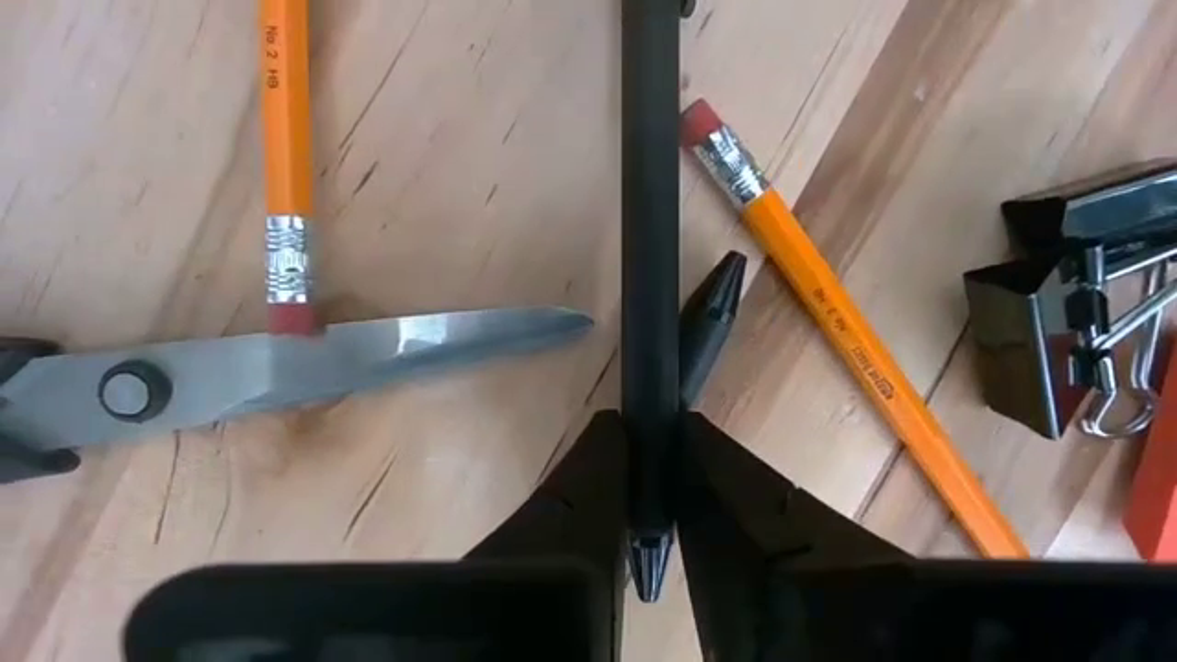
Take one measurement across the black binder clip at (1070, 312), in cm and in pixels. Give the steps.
Actual size ~ 4.4 cm
Edge pixels: (1070, 184), (1070, 418)
Size in the image = 418 - 184 = 234 px
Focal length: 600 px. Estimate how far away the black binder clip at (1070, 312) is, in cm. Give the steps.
Depth = focal length * actual size / size in the image = 600 * 4.4 / 234 = 11.3 cm
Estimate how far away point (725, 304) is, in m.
0.113
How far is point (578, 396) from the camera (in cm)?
12.0
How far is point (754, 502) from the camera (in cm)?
7.1
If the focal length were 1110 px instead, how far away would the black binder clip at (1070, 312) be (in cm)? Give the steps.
Depth = focal length * actual size / size in the image = 1110 * 4.4 / 234 = 20.9 cm
